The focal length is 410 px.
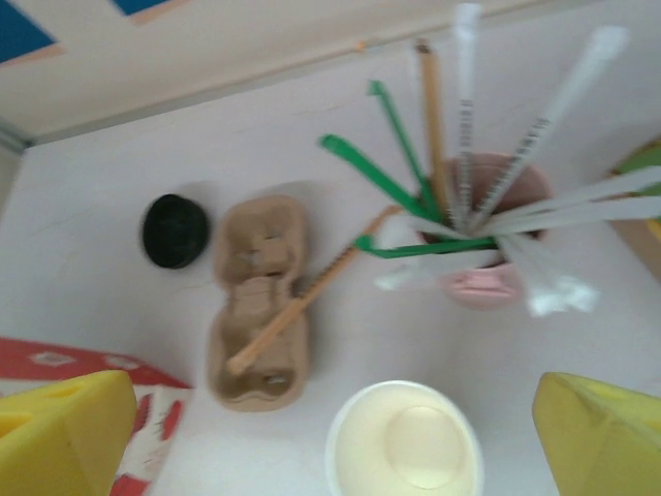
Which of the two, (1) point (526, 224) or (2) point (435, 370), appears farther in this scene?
(2) point (435, 370)

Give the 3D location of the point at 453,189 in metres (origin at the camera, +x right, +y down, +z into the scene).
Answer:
(0.095, -0.044, 0.308)

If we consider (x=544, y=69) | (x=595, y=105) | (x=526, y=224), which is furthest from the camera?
(x=544, y=69)

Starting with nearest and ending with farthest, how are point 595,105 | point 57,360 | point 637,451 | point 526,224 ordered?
point 637,451
point 526,224
point 57,360
point 595,105

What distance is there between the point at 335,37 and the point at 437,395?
1.574 feet

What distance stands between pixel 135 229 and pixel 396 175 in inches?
14.34

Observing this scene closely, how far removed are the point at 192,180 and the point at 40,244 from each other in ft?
0.93

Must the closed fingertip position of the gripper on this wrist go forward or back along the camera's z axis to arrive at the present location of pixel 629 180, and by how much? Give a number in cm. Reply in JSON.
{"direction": "forward", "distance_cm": 10.5}

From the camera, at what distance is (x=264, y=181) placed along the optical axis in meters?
0.51

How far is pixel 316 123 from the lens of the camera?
515 millimetres

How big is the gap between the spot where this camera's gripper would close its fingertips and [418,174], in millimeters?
224

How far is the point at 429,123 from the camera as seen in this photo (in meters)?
0.27

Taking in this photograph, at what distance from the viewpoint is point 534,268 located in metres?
0.22

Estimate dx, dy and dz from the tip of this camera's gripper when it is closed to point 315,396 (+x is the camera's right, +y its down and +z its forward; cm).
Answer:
(-1.4, 10.9, 29.6)

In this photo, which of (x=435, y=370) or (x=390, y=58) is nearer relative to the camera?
(x=435, y=370)

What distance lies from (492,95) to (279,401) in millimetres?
384

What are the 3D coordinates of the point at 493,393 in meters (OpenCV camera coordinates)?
(0.138, 0.122, 0.339)

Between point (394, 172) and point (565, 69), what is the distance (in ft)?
0.68

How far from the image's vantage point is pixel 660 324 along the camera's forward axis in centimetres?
31.5

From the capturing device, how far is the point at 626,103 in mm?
388

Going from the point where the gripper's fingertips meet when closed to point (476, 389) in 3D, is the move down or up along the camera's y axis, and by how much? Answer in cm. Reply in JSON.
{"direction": "down", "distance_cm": 8.6}

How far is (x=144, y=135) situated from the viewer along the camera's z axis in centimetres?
63.1

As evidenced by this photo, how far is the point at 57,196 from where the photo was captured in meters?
0.66

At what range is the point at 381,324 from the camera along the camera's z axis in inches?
15.46

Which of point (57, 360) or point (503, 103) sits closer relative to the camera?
point (57, 360)

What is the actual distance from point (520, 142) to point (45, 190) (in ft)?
2.36

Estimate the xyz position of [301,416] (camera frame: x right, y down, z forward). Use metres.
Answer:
(-0.026, 0.162, 0.388)
